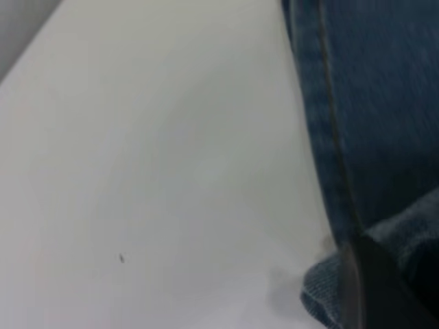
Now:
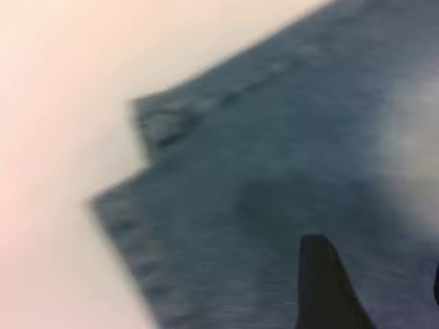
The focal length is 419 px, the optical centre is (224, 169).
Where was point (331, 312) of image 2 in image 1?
on the gripper
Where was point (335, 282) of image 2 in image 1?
on the gripper
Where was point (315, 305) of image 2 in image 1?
on the gripper
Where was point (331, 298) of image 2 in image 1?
on the gripper
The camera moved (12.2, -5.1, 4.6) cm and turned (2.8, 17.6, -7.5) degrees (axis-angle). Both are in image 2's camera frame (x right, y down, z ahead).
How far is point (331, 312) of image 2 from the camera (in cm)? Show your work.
In image 1: it moves with the camera, so can't triangulate
Depth ~ 8.5 cm
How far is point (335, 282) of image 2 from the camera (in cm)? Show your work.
In image 1: it moves with the camera, so can't triangulate
Depth ~ 9.6 cm
